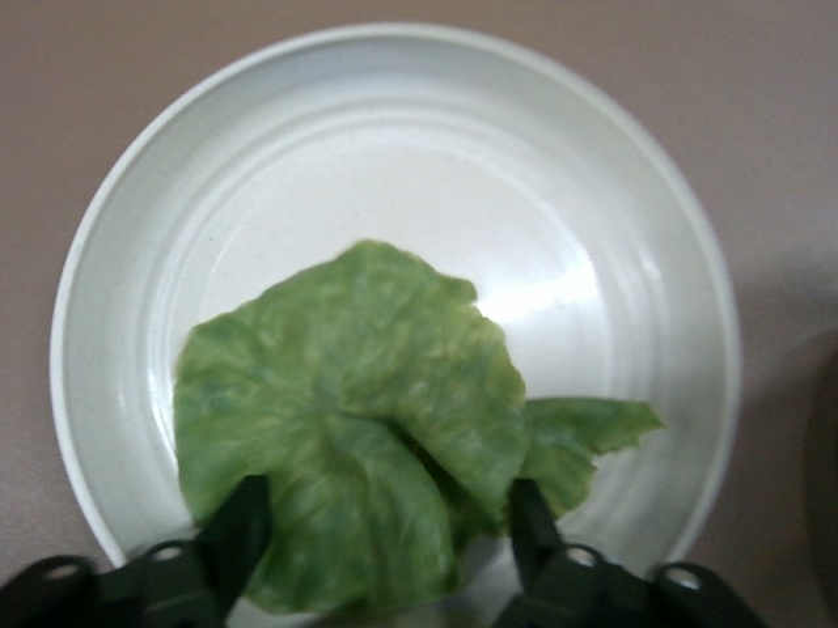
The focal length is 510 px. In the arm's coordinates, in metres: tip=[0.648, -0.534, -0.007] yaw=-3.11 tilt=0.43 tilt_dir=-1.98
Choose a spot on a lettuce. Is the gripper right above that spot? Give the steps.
Lettuce: pixel (362, 385)
Spot straight below the gripper: (391, 511)
Offset right in the image ≈ -0.012 m
Offset up in the image ≈ 0.036 m
Image right, in the arm's axes = (cos(yaw), sin(yaw)) = (cos(-3.11), sin(-3.11)) = (-1.000, -0.032)
Image up, in the arm's axes = (-sin(yaw), cos(yaw)) = (0.032, -1.000)
Move = offset right * image right + offset up * image up = -0.012 * (-1.000, -0.032) + 0.036 * (0.032, -1.000) = (0.013, -0.036) m
Target = tip + move = (0.648, -0.534) + (0.013, -0.036) = (0.661, -0.570) m
Distance to move = sqrt(0.013^2 + (-0.036)^2) = 0.038 m
Lined up (within 0.02 m)? 0.038 >= 0.02, so no
